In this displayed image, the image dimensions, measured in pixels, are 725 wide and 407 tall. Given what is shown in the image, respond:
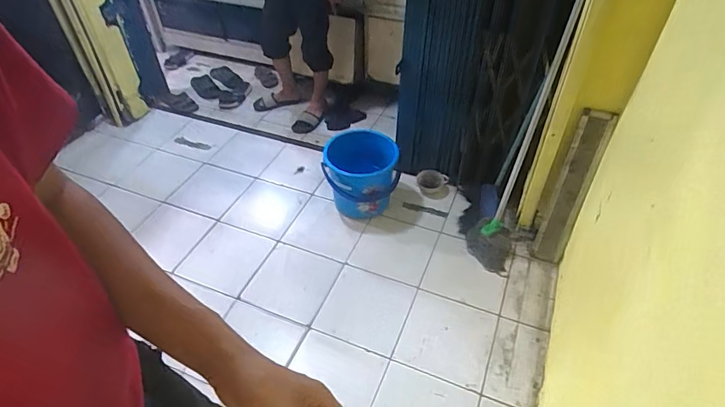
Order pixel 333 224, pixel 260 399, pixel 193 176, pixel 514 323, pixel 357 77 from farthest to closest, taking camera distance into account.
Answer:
pixel 357 77, pixel 193 176, pixel 333 224, pixel 514 323, pixel 260 399

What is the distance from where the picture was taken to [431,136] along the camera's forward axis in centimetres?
188.1

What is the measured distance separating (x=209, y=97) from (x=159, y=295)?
7.045 ft

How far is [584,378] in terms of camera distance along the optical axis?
128.5 cm

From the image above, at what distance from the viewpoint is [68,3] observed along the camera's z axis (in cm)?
186.6

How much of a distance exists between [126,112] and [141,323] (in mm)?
2055

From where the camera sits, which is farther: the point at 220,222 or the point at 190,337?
the point at 220,222

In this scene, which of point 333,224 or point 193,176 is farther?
point 193,176

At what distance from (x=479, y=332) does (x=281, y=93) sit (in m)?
1.54

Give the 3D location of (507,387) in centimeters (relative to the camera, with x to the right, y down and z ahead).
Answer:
(44.2, 56.1, 136.4)

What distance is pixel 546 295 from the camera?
1.59 meters

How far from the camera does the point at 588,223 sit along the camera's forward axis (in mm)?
1577

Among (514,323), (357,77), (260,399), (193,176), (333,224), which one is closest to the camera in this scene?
(260,399)

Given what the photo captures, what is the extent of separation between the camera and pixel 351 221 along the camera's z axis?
5.994 ft

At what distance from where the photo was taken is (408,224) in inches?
71.29

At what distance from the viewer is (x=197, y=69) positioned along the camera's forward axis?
2.61 meters

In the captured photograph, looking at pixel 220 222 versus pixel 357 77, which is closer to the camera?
pixel 220 222

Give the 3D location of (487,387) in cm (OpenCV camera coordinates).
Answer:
(38.3, 56.4, 136.7)

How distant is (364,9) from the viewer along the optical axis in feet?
6.98

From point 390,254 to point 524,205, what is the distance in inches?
22.40

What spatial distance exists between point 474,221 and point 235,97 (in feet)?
4.70

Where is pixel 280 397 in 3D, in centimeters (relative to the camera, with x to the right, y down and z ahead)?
(-7.1, 16.9, 38.8)

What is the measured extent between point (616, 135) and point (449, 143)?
0.63m
